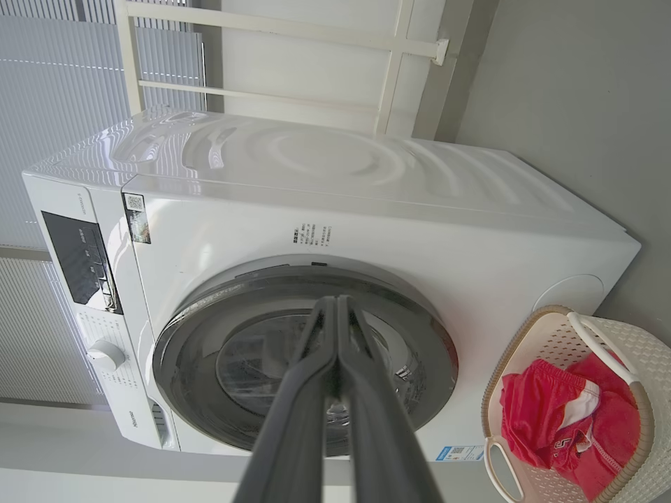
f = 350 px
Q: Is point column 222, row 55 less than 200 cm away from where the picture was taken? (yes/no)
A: Yes
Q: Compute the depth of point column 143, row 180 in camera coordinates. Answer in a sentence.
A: The distance from the camera to point column 143, row 180 is 41.3 cm.
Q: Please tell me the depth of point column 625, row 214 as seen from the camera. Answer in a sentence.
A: The photo places point column 625, row 214 at a depth of 50.4 cm.
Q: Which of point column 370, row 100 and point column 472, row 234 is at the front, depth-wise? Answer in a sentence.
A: Between point column 370, row 100 and point column 472, row 234, the one more in the foreground is point column 472, row 234.
